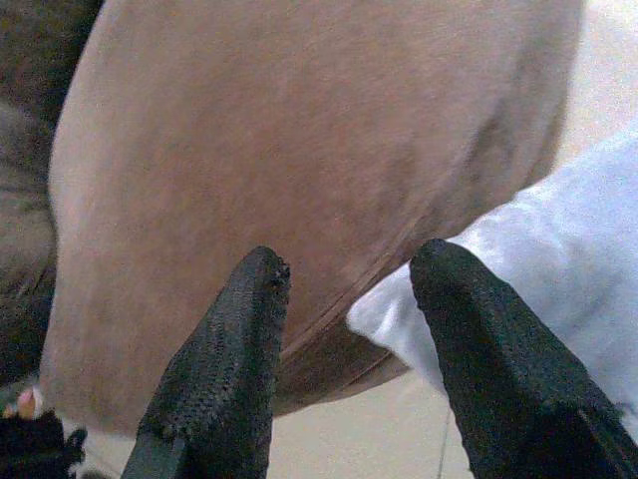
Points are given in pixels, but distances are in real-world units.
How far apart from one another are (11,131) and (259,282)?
1.712 feet

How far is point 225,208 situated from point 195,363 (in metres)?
0.185

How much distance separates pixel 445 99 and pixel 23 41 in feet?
1.692

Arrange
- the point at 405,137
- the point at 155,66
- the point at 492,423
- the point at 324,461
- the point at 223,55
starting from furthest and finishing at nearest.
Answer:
1. the point at 324,461
2. the point at 155,66
3. the point at 223,55
4. the point at 405,137
5. the point at 492,423

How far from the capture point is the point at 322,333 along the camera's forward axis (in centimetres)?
23.6

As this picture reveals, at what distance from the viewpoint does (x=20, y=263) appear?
13.89 inches

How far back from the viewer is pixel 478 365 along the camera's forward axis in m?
0.071

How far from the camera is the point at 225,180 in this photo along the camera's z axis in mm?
243

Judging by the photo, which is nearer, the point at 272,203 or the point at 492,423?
the point at 492,423

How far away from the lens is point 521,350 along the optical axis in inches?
2.52

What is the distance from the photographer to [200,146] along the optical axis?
0.259m

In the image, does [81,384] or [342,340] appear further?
[81,384]

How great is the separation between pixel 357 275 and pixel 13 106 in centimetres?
48.9

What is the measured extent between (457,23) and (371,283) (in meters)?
0.149

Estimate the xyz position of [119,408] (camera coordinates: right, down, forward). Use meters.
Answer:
(-0.148, 0.118, 0.289)

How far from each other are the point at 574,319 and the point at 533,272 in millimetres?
29

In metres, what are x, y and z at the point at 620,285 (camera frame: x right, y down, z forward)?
(0.142, 0.020, 0.192)

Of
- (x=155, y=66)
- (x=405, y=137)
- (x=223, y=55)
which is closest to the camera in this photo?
(x=405, y=137)

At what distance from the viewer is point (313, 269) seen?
0.223 metres

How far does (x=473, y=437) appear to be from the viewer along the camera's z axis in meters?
0.073

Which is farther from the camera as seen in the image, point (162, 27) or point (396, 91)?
point (162, 27)

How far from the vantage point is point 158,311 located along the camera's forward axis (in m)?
0.262

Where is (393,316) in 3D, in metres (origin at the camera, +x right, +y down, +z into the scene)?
(0.039, 0.041, 0.228)
